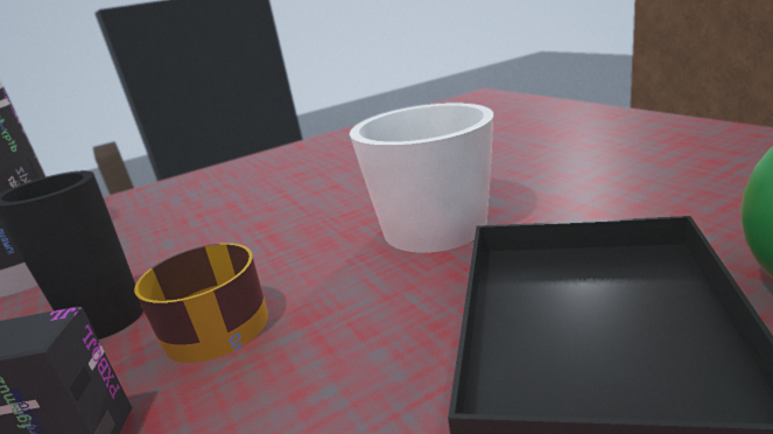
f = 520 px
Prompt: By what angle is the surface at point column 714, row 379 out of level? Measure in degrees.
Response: 0

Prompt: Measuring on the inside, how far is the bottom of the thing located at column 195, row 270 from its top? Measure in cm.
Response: 2.2

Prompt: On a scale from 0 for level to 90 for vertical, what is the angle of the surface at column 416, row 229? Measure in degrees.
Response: 82

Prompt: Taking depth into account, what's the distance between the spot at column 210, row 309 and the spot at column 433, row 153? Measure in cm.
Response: 11.1

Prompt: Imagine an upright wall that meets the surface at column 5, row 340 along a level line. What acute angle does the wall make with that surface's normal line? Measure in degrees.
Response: 0

